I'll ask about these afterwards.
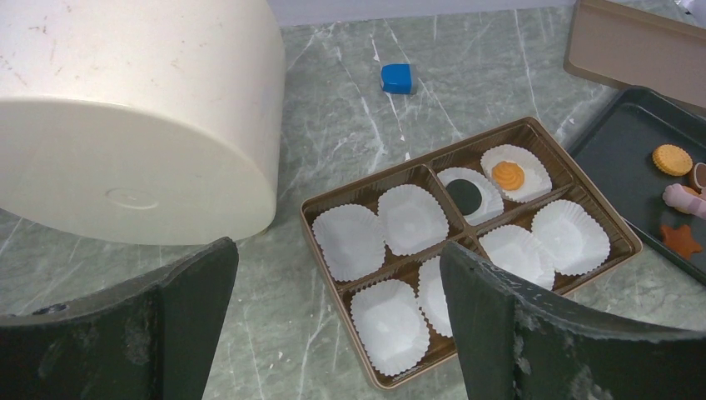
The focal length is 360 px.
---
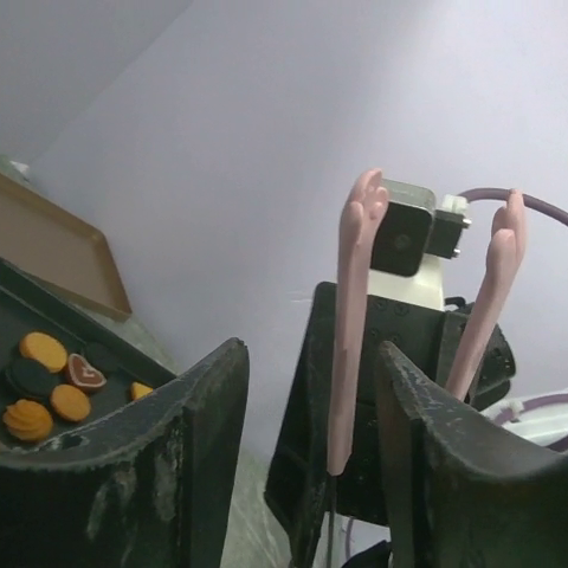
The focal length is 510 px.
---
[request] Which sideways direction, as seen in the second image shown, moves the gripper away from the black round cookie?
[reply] right
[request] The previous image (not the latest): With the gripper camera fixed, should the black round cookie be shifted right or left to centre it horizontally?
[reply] left
